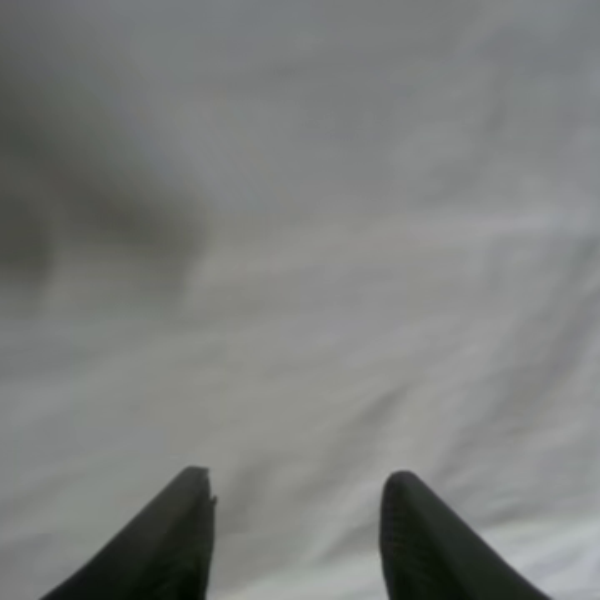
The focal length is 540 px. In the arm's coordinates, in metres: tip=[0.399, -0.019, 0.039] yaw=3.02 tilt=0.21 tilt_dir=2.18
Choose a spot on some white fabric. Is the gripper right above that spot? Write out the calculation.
White fabric: pixel (397, 175)
Going straight down, the gripper lands at: (267, 327)
Error right in the picture ~ 0.030 m
Error up in the picture ~ 0.039 m
Picture right, in the arm's axes = (cos(yaw), sin(yaw)) = (cos(3.02), sin(3.02)) = (-0.993, 0.121)
Picture up, in the arm's axes = (-sin(yaw), cos(yaw)) = (-0.121, -0.993)
Move = error right * picture right + error up * picture up = 0.030 * (-0.993, 0.121) + 0.039 * (-0.121, -0.993) = (-0.035, -0.035) m
Target = tip + move = (0.399, -0.019) + (-0.035, -0.035) = (0.364, -0.054) m
Length of the move = sqrt((-0.035)**2 + (-0.035)**2) = 0.049 m
Lined up (within 0.02 m)? 0.049 >= 0.02, so no
